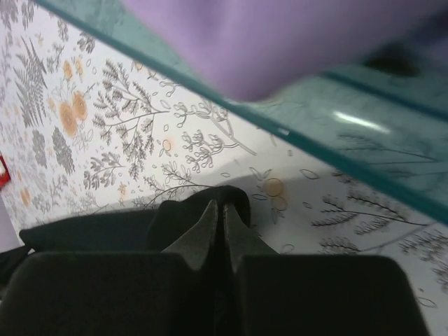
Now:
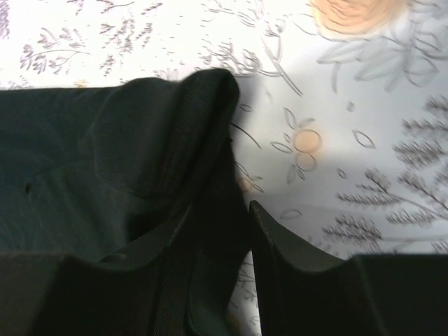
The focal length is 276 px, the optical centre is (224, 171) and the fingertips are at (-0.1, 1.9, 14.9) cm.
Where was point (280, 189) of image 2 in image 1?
[271, 230]
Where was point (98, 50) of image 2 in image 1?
[125, 162]
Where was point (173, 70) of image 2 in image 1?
[172, 162]
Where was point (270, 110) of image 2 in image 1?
[241, 171]
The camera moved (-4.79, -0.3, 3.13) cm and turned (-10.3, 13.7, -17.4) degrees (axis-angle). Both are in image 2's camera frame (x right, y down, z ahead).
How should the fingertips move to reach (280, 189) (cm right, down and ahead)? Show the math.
Match in image 1: (271, 230)
Lens distortion: small
Corrected for the turn = (271, 230) rotated by (10.3, -13.7, 17.4) degrees = (193, 181)
Shift in x = 193 - 280 = -87 px
Pixels from centre = 193 - 224 = -31 px
Depth = (focal length * move right - pixels from centre * move ahead) / shift = (276 * (-4.79) - (-31) * 3.13) / (-87) = (-1322.04 - (-97.03)) / (-87) = -1225.01 / (-87) = 14.1 cm
Right of the camera = (x - centre x) * depth / focal length = (280 - 224) * 14.1 / 276 = 2.9 cm
Down from the camera = (y - centre y) * depth / focal length = (189 - 171) * 14.1 / 276 = 0.9 cm
From the fingertips = (right, down, depth) - fingertips = (2.9, 0.9, 14.1) - (-0.1, 1.9, 14.9) = (3.0, -1.0, -0.8) cm
Would the fingertips close on that exact spot? maybe
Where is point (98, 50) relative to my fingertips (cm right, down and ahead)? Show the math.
Match in image 1: (125, 162)
Lens distortion: small
Corrected for the turn = (125, 162) rotated by (10.3, -13.7, 17.4) degrees = (55, 62)
Shift in x = 55 - 98 = -43 px
Pixels from centre = 55 - 224 = -169 px
Depth = (focal length * move right - pixels from centre * move ahead) / shift = (276 * (-4.79) - (-169) * 3.13) / (-43) = (-1322.04 - (-528.97)) / (-43) = -793.07 / (-43) = 18.4 cm
Right of the camera ≈ -8.5 cm
Down from the camera ≈ -8.2 cm
From the fingertips = (right, down, depth) - fingertips = (-8.5, -8.2, 18.4) - (-0.1, 1.9, 14.9) = (-8.4, -10.1, 3.5) cm
Would the fingertips close on that exact spot? no
